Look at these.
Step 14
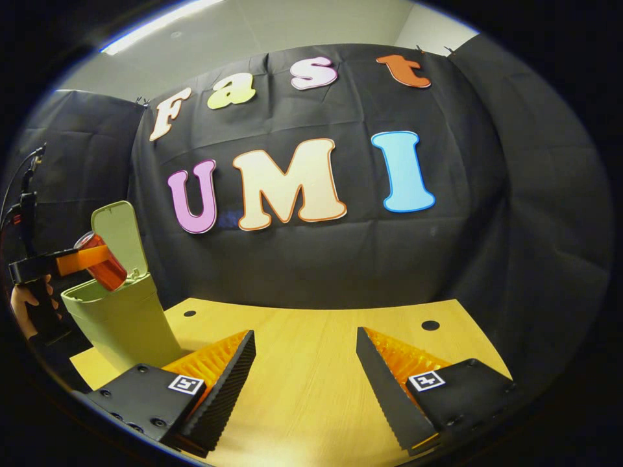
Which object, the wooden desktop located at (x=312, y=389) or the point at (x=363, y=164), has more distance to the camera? point at (x=363, y=164)
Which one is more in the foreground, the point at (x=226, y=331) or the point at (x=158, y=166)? point at (x=226, y=331)
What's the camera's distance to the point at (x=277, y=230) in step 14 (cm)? 71.7
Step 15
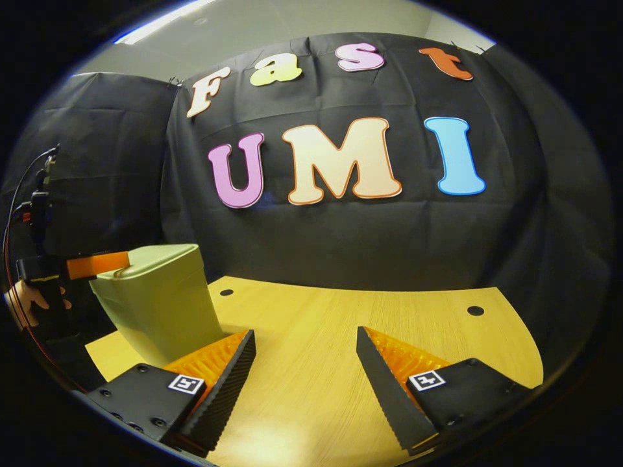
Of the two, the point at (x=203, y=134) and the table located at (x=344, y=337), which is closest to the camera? table located at (x=344, y=337)
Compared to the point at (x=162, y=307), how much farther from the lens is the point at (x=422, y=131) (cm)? 28.0
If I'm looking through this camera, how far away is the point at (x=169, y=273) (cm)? 28.8
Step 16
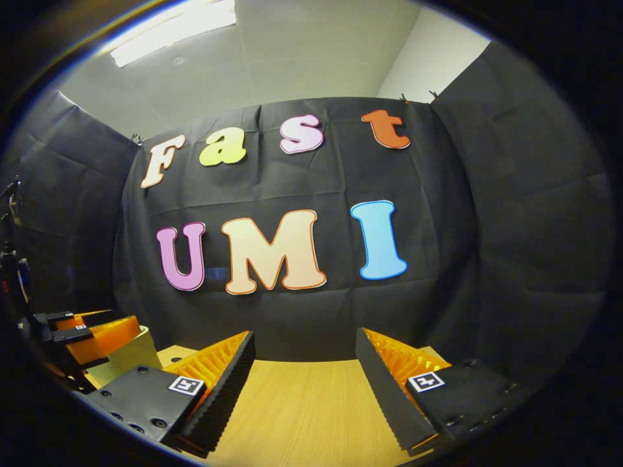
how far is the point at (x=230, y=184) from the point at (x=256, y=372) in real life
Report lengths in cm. 86.3
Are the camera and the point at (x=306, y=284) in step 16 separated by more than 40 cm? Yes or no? yes
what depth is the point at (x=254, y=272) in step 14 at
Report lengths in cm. 75.5
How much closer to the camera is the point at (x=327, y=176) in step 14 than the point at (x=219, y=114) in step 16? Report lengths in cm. 27.0
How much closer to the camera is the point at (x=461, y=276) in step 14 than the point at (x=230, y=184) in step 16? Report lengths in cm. 19.5
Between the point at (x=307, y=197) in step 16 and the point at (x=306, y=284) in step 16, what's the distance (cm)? 37.7
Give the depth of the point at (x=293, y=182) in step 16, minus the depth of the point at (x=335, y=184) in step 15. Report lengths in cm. 13.6
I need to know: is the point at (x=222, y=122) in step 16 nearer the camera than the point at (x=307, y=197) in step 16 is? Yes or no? no
